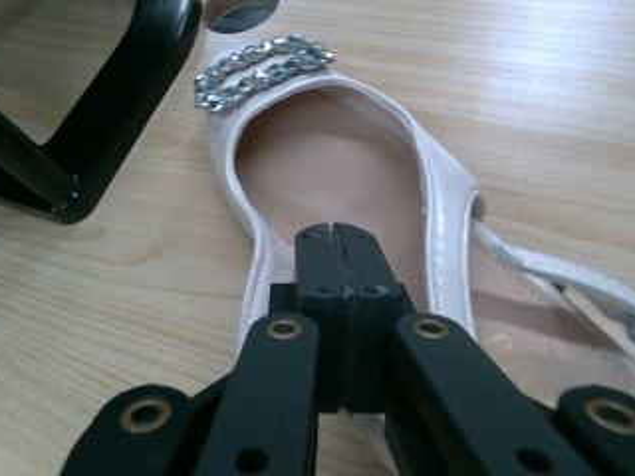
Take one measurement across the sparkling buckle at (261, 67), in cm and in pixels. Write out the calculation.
Physical size ≈ 5.7 cm
Edges: (195, 96), (319, 43)
Apparent size = √((319 − 195)² + (96 − 43)²) = 135 px
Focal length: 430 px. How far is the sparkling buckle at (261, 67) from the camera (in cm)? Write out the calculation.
Depth = focal length × physical size / apparent size = 430 × 5.7 / 135 = 18.2 cm
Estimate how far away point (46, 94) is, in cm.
25.9
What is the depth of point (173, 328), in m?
0.176
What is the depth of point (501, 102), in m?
0.198
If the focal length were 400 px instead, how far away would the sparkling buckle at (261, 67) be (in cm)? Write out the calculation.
Depth = focal length × physical size / apparent size = 400 × 5.7 / 135 = 16.9 cm
